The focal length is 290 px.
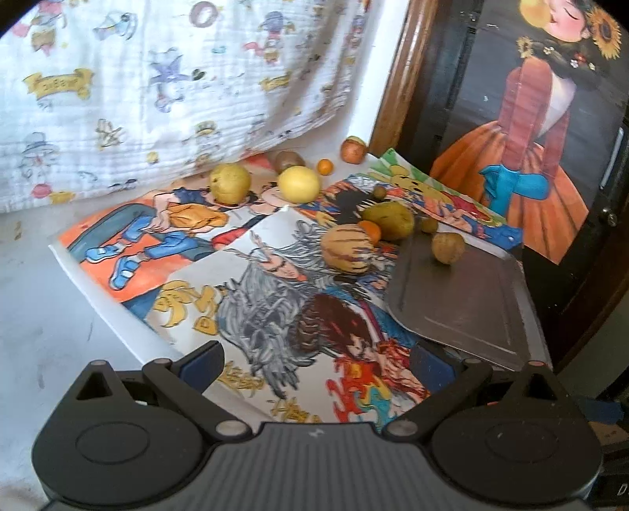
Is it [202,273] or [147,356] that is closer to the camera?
[147,356]

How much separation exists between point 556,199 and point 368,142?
67.0 centimetres

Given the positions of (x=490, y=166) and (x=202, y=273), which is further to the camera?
(x=490, y=166)

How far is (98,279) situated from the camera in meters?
0.199

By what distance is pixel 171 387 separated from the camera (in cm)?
7.3

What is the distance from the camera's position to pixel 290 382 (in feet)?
0.547

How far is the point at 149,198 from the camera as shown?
31.7cm

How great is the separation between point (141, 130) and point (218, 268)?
6.77 inches

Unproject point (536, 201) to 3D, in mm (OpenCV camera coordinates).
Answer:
(738, -240, 752)

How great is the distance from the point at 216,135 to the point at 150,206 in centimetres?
12.3

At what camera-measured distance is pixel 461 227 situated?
475 mm

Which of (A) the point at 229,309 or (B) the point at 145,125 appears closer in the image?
(A) the point at 229,309

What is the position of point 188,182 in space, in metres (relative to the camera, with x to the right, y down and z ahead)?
(-0.180, -0.126, 0.368)

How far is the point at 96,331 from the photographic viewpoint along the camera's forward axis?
0.171 m

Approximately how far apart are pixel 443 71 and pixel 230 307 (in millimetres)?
966

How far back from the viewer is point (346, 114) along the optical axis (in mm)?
685

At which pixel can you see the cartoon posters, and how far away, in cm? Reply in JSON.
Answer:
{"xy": [275, 298], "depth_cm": 23.5}

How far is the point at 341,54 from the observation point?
1.514 ft
